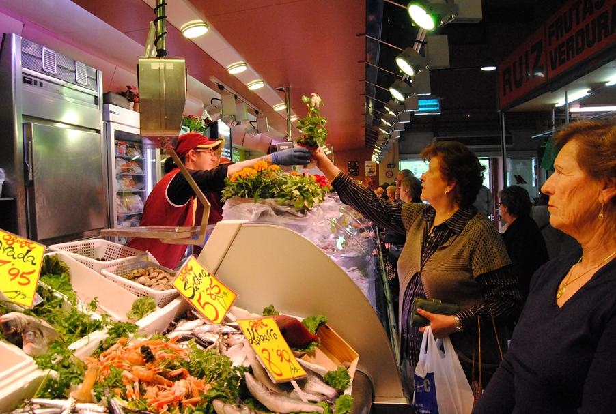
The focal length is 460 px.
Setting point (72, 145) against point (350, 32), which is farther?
point (72, 145)

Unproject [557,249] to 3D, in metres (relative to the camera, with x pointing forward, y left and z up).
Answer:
(4.91, -2.69, -0.46)

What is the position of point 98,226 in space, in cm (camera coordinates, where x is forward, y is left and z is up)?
(561, 258, -24)

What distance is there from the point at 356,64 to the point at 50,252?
4.31 m

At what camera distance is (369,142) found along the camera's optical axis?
1834 centimetres

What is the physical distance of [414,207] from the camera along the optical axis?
2.70 metres

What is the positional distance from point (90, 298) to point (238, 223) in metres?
0.71

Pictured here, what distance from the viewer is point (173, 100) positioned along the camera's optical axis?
6.06ft

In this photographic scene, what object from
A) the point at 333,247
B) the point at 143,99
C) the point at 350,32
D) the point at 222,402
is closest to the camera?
the point at 222,402

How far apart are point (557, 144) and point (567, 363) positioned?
2.30 feet

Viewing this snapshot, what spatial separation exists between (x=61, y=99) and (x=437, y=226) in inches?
173

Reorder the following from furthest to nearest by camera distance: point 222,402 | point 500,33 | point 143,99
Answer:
point 500,33 → point 143,99 → point 222,402

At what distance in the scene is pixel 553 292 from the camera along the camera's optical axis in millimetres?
1435

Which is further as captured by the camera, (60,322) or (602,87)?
(602,87)

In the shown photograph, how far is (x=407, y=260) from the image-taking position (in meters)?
2.47

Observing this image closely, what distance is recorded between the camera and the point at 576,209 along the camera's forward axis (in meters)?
1.35

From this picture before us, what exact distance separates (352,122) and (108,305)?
10.1 m

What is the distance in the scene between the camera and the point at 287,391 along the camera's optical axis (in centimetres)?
152

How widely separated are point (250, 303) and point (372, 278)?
1012mm

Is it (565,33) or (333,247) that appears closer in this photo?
(333,247)

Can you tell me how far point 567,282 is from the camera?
1.42 m

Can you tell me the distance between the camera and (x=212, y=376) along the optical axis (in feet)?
5.13

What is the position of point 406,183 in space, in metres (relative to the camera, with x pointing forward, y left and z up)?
(6.38, -1.37, 0.33)
